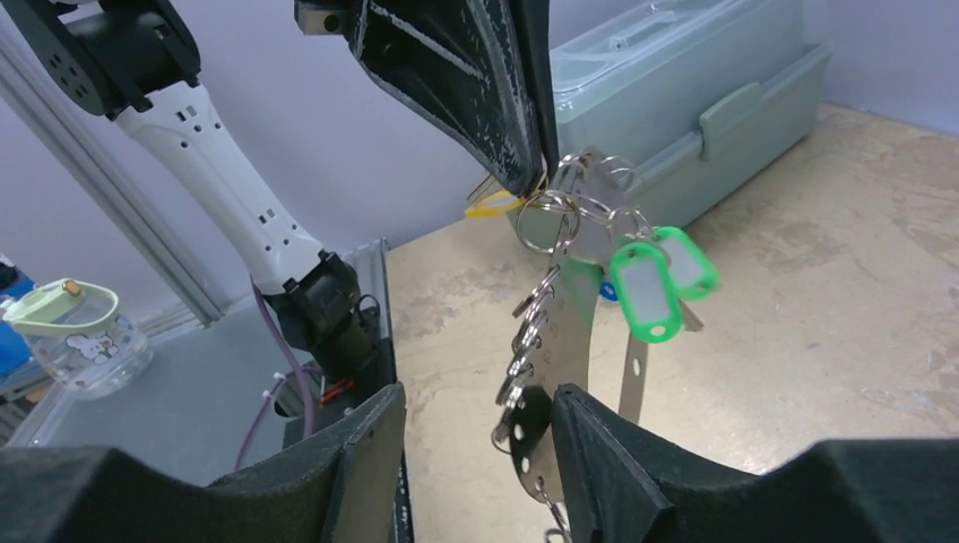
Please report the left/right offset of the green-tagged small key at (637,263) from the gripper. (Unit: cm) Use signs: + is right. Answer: 5.6
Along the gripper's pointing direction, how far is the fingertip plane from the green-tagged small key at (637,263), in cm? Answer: 4.8
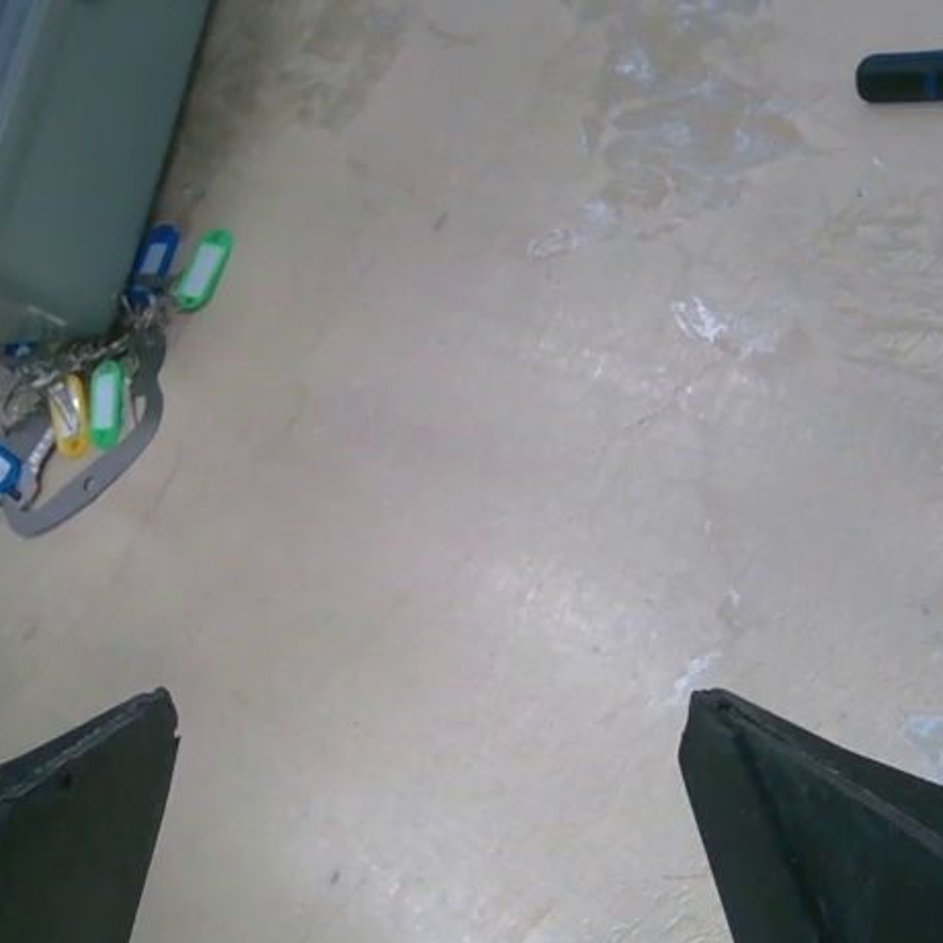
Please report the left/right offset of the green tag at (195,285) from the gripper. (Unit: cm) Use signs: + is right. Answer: -12.9
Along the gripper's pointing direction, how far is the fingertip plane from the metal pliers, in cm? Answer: 25.0
